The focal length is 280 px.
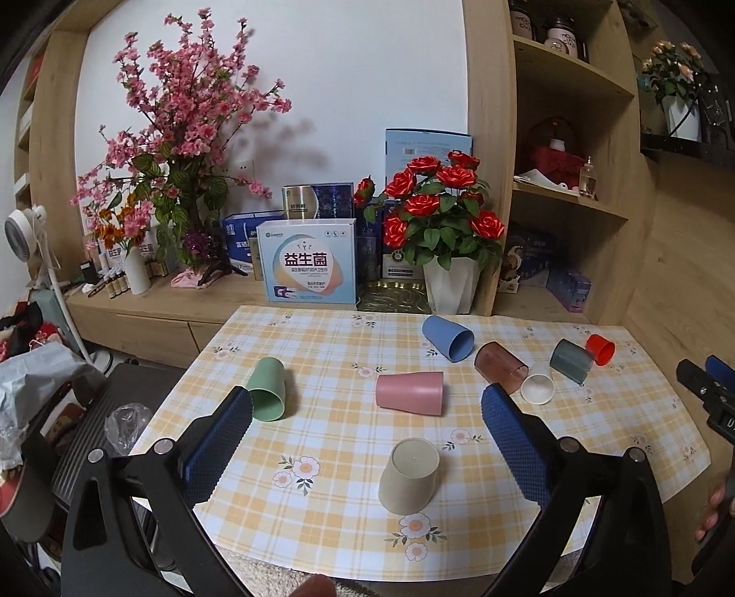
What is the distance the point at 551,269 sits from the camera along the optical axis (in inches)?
34.48

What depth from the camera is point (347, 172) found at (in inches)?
35.25

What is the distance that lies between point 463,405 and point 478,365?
9.4cm

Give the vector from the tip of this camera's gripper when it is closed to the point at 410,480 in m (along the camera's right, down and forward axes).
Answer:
(0.045, 0.141, 0.113)

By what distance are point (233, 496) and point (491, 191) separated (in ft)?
2.622

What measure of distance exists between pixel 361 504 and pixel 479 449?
0.195 meters

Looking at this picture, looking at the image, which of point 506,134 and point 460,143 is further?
point 460,143

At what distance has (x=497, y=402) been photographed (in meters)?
0.102

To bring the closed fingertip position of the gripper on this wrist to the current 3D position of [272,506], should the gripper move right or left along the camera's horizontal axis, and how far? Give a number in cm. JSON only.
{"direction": "left", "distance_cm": 12.2}

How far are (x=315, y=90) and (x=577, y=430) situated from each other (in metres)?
1.174

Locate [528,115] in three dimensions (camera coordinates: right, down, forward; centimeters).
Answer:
(55.8, -64.9, 68.2)

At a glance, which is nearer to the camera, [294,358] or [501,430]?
[501,430]

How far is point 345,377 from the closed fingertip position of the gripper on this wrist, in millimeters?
400

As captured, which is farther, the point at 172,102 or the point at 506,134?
the point at 172,102

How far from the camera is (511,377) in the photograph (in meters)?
0.434

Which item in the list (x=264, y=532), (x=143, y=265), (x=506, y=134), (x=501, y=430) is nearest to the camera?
(x=501, y=430)

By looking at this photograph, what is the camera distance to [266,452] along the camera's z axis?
1.199ft

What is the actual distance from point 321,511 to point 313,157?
985 millimetres

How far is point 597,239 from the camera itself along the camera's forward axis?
0.657m

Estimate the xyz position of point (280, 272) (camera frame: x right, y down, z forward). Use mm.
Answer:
(-242, -95, 780)

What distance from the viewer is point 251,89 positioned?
750 millimetres

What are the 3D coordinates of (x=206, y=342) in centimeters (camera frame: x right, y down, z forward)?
(-51.0, 12.1, 80.3)

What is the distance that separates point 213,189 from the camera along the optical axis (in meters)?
0.843

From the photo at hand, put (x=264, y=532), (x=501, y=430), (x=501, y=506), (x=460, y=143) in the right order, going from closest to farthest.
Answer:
(x=501, y=430) < (x=264, y=532) < (x=501, y=506) < (x=460, y=143)

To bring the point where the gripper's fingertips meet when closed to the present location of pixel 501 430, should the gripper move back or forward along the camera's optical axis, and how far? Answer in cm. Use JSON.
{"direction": "back", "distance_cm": 3.6}

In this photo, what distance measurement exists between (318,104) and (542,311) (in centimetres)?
100.8

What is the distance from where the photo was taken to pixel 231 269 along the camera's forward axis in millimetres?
1023
